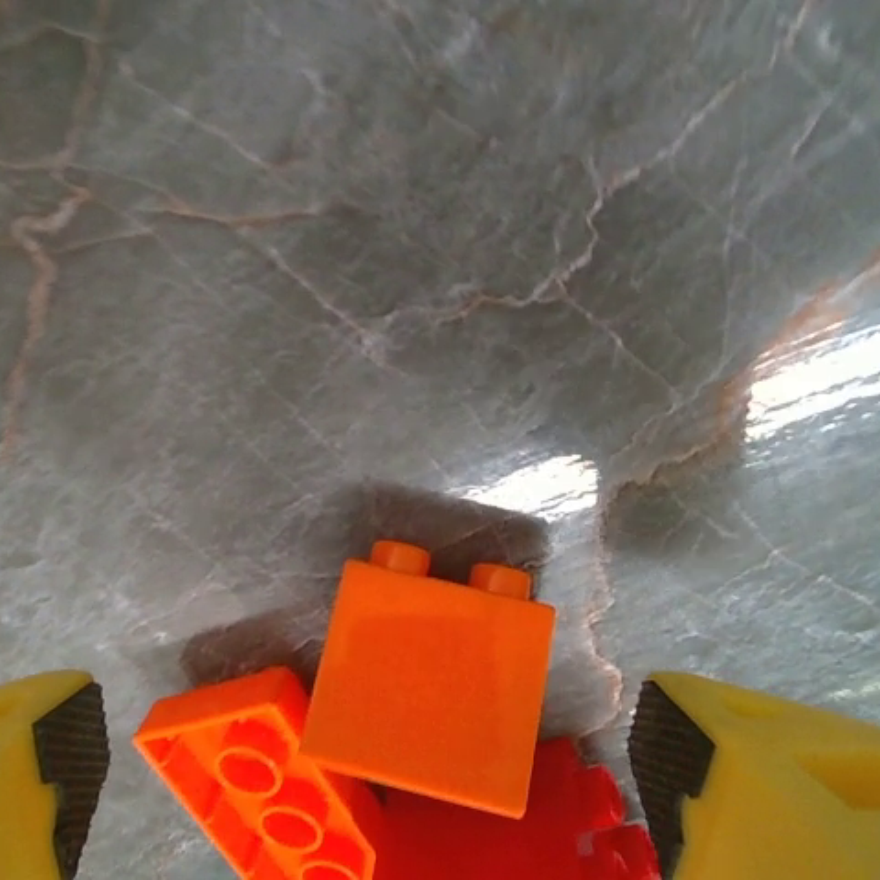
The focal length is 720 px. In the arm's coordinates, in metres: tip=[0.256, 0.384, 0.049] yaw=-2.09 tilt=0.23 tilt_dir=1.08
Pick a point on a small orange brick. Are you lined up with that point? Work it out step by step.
Small orange brick: pixel (431, 688)
Going straight down, the gripper lands at: (380, 662)
Gap right in the image ~ 0.007 m
Gap up in the image ~ -0.003 m
Image right, in the arm's axes = (cos(yaw), sin(yaw)) = (cos(-2.09), sin(-2.09)) = (-0.496, -0.868)
Image up, in the arm's axes = (-sin(yaw), cos(yaw)) = (0.868, -0.496)
Move = gap right * image right + gap up * image up = 0.007 * (-0.496, -0.868) + (-0.003) * (0.868, -0.496) = (-0.006, -0.005) m
Target = tip + move = (0.256, 0.384) + (-0.006, -0.005) = (0.250, 0.379) m
Length of the move = sqrt((-0.006)**2 + (-0.005)**2) = 0.008 m
Lined up (within 0.02 m)? 0.008 < 0.02, so yes
